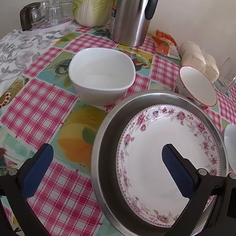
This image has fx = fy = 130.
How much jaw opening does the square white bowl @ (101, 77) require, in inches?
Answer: 4.1 inches
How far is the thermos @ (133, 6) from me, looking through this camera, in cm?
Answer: 25.8 centimeters
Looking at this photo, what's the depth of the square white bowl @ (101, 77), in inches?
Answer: 10.6 inches
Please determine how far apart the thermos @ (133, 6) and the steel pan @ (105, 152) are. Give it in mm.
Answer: 351 millimeters
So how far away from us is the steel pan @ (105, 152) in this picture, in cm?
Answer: 13.3 centimeters
